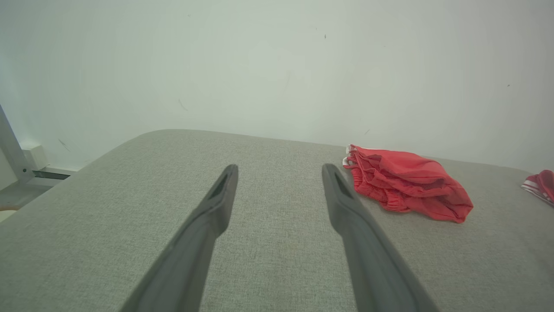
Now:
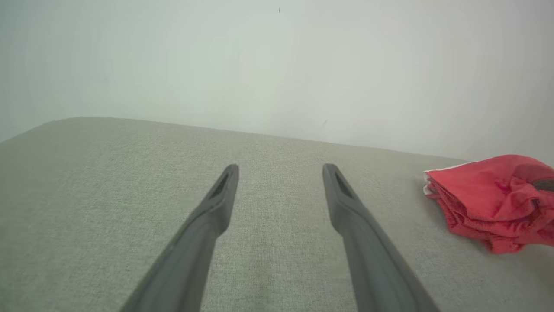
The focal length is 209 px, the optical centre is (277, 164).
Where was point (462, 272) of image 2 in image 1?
[497, 257]
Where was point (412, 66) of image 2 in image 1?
[452, 77]
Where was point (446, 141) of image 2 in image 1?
[494, 150]
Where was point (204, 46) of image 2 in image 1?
[261, 70]
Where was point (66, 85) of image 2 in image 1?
[152, 104]
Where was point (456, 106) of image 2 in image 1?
[502, 114]
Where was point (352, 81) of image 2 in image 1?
[392, 94]
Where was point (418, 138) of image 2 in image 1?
[462, 147]
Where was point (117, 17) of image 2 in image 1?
[195, 51]
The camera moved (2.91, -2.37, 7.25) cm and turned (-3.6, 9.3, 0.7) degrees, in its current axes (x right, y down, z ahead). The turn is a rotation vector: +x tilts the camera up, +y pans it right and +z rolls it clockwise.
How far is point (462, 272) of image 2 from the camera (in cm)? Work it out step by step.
Match in image 1: (497, 257)
Lens distortion: too large to triangulate
Estimated depth ≈ 21.8 cm
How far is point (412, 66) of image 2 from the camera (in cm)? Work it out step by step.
Match in image 1: (452, 77)
Lens distortion: too large to triangulate
Estimated depth ≈ 56.1 cm
